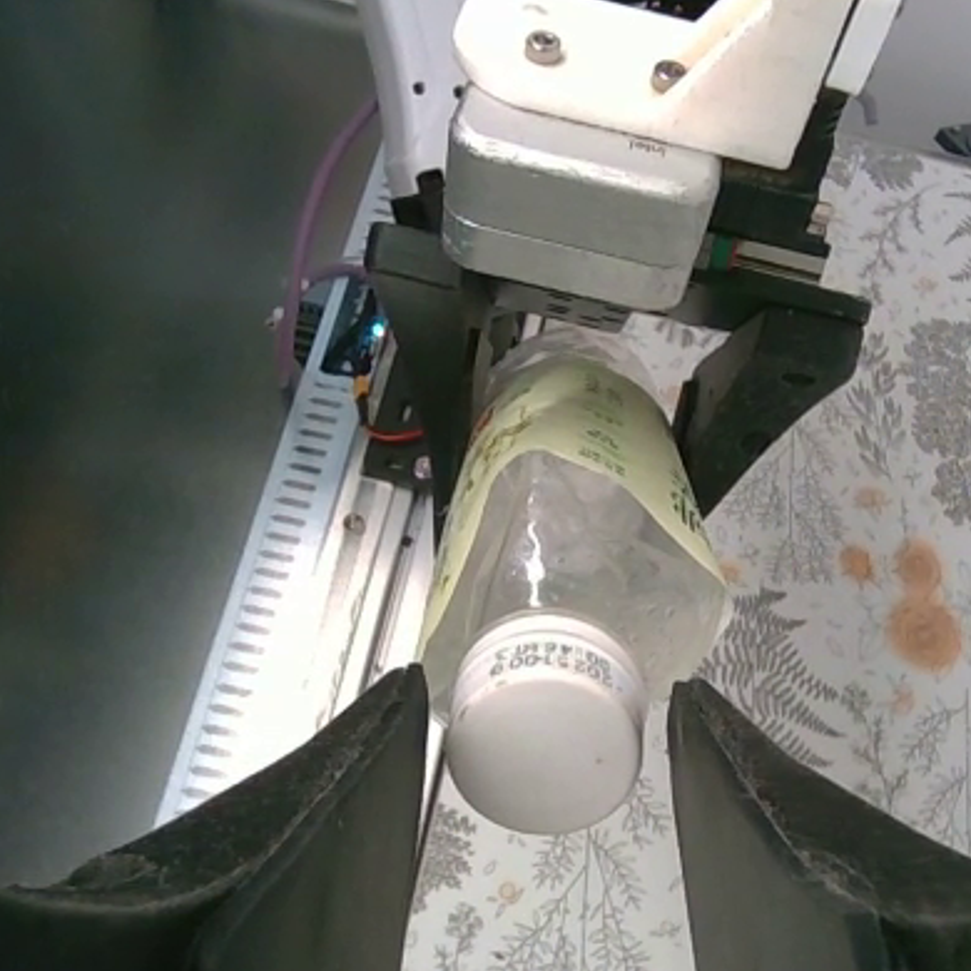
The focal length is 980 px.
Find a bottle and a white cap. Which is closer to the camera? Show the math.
Bottle: at (578, 586), depth ≈ 16.7 cm
White cap: at (548, 693), depth ≈ 14.1 cm
Depths: 14.1 < 16.7
Closer: white cap
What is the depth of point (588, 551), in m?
0.171
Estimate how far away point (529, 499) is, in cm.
17.3
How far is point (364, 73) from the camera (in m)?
0.668
